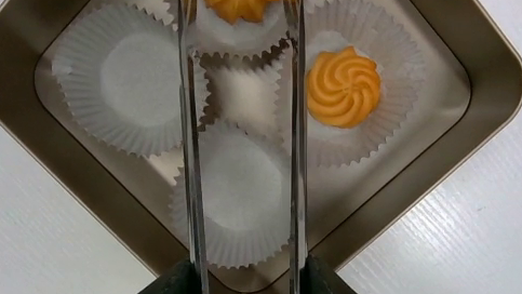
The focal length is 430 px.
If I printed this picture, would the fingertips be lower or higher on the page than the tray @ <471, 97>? lower
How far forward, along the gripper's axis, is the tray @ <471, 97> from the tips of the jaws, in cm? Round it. 11cm
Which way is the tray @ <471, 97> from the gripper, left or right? right
